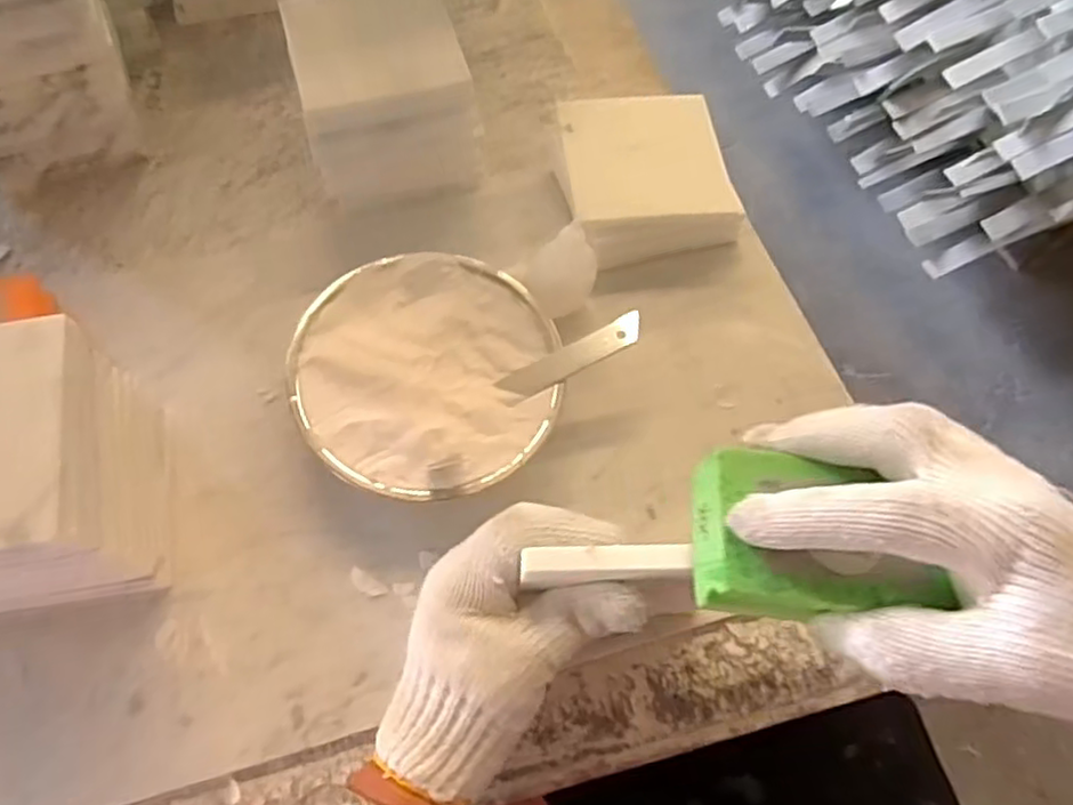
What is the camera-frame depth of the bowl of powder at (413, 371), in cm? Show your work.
Opposite edges: (285, 387), (563, 389)
True size across the view ~ 15.9 cm
Size in the image = sqrt((563 - 285)**2 + (389 - 387)**2) = 278 px
Focal length ~ 760 px
Depth = focal length * true size / size in the image = 760 * 15.9 / 278 = 43.5 cm
